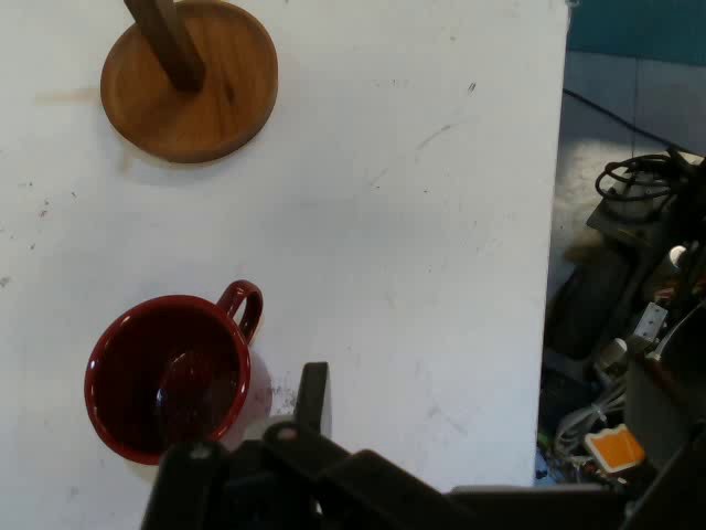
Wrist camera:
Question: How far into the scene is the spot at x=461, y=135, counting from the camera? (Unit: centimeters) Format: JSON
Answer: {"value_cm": 53}

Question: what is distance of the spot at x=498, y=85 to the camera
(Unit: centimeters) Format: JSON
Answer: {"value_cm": 54}

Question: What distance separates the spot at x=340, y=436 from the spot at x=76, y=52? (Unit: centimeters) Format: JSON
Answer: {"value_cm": 42}

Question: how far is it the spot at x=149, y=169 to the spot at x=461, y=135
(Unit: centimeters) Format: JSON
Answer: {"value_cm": 25}

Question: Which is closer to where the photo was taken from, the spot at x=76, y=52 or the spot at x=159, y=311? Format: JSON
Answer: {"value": "spot at x=159, y=311"}

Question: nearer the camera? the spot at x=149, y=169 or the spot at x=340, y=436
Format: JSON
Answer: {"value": "spot at x=340, y=436"}

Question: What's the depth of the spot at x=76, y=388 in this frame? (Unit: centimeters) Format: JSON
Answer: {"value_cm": 49}

